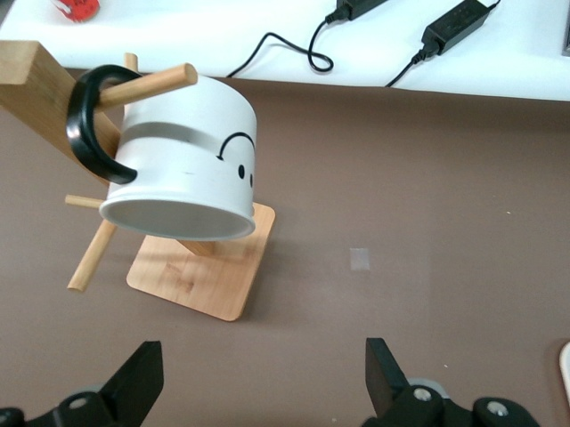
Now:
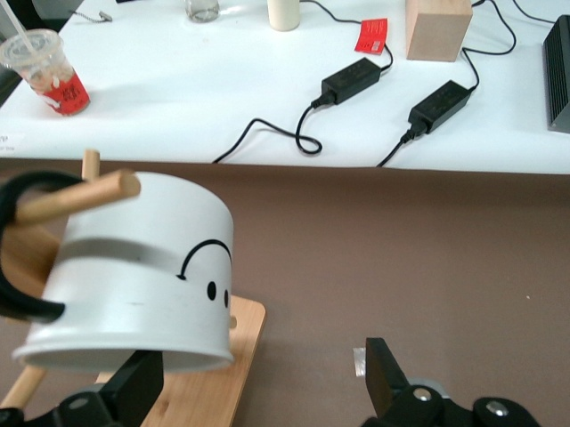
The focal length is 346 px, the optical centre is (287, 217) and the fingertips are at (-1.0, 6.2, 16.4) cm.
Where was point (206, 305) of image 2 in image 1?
[237, 181]
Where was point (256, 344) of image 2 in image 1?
[266, 241]
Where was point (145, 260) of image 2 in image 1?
[193, 141]
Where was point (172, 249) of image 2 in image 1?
[213, 135]
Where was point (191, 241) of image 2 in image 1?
[227, 131]
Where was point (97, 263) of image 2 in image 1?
[157, 142]
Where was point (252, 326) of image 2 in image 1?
[263, 226]
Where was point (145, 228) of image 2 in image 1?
[192, 117]
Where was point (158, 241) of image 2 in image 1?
[202, 128]
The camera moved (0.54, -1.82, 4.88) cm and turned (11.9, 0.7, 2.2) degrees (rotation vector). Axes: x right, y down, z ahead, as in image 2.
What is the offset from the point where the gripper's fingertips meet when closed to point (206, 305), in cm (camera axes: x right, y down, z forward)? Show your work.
Match in image 1: (237, 181)
Lens distortion: small
With the camera's turn undone = (237, 181) rotated by (-11.9, -0.7, -2.2) degrees = (233, 255)
Parallax in y = 255 − 305 = -50 px
Pixels from centre = 255 − 217 = 38 px
Depth = (focal length × move down − pixels from centre × move ahead) ÷ parallax = (346 × (-1.82) − 38 × 4.88) ÷ (-50) = (-629.72 − 185.44) ÷ (-50) = -815.16 ÷ (-50) = 16.3 cm
Right of the camera = (x − centre x) × depth ÷ focal length = (206 − 287) × 16.3 ÷ 346 = -3.8 cm
Down from the camera = (y − centre y) × depth ÷ focal length = (305 − 217) × 16.3 ÷ 346 = 4.1 cm
Offset = (right, down, depth) − fingertips = (-3.8, 4.1, 16.3) − (-1.0, 6.2, 16.4) = (-2.8, -2.1, -0.1) cm
Is that point where the fingertips would close? no
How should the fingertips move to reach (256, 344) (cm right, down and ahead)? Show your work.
Match in image 1: (266, 241)
Lens distortion: small
With the camera's turn undone = (266, 241) rotated by (-11.9, -0.7, -2.2) degrees = (263, 316)
Parallax in y = 316 − 344 = -28 px
Pixels from centre = 316 − 217 = 99 px
Depth = (focal length × move down − pixels from centre × move ahead) ÷ parallax = (346 × (-1.82) − 99 × 4.88) ÷ (-28) = (-629.72 − 483.12) ÷ (-28) = -1112.84 ÷ (-28) = 39.7 cm
Right of the camera ≈ -3.7 cm
Down from the camera ≈ 14.7 cm
Offset = (right, down, depth) − fingertips = (-3.7, 14.7, 39.7) − (-1.0, 6.2, 16.4) = (-2.7, 8.5, 23.3) cm
Is that point where the fingertips would close? no
